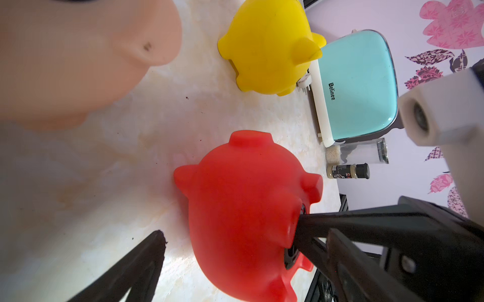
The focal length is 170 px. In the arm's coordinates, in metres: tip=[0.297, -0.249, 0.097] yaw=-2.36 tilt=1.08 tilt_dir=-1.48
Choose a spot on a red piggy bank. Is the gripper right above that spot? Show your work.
Red piggy bank: pixel (249, 189)
Going straight down, the gripper lands at: (233, 238)
Error right in the image: about 0.005 m
Error up in the image: about 0.026 m
Image right, in the arm's axes = (cos(yaw), sin(yaw)) = (cos(-2.36), sin(-2.36)) = (-0.710, -0.704)
Image up, in the arm's axes = (-sin(yaw), cos(yaw)) = (0.704, -0.710)
Move = error right * image right + error up * image up = 0.005 * (-0.710, -0.704) + 0.026 * (0.704, -0.710) = (0.015, -0.022) m
New position = tip + move = (0.297, -0.249) + (0.015, -0.022) = (0.312, -0.271) m
Length of the move = sqrt(0.015^2 + (-0.022)^2) = 0.027 m
Lined up (within 0.02 m)? 0.027 >= 0.02, so no
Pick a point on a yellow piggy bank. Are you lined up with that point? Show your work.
Yellow piggy bank: pixel (269, 44)
Going straight down, the gripper lands at: (233, 238)
Error right in the image: about 0.055 m
Error up in the image: about 0.175 m
Image right, in the arm's axes = (cos(yaw), sin(yaw)) = (cos(-2.36), sin(-2.36)) = (-0.710, -0.704)
Image up, in the arm's axes = (-sin(yaw), cos(yaw)) = (0.704, -0.710)
Move = error right * image right + error up * image up = 0.055 * (-0.710, -0.704) + 0.175 * (0.704, -0.710) = (0.084, -0.163) m
New position = tip + move = (0.297, -0.249) + (0.084, -0.163) = (0.381, -0.412) m
Length of the move = sqrt(0.084^2 + (-0.163)^2) = 0.183 m
Lined up (within 0.02 m)? 0.183 >= 0.02, so no
